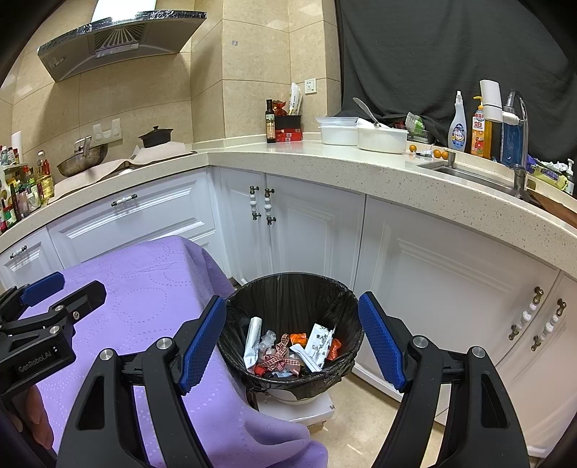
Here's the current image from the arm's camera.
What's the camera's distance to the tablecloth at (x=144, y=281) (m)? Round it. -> 0.35 m
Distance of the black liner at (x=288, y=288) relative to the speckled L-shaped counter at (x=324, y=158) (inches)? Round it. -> 11 in
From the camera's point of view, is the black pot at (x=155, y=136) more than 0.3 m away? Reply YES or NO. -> YES
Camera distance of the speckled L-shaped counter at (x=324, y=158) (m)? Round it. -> 0.43 m
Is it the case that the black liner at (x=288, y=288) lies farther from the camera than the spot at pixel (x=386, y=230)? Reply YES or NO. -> YES
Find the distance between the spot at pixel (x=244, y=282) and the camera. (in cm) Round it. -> 109 cm
